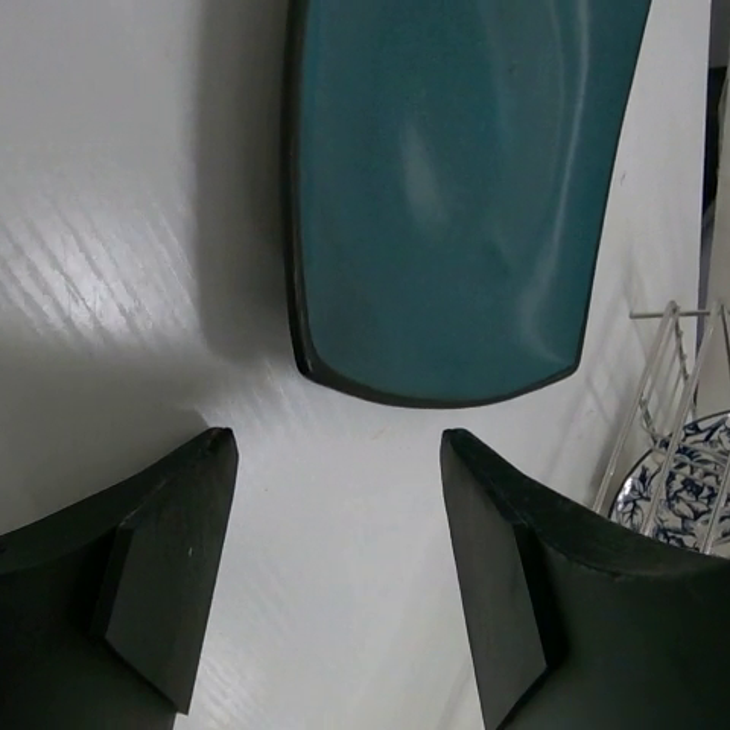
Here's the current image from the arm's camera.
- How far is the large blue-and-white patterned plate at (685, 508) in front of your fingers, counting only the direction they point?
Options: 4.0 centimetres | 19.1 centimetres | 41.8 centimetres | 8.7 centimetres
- 8.7 centimetres
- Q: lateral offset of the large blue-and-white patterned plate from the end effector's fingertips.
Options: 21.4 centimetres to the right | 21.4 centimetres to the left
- 21.4 centimetres to the right
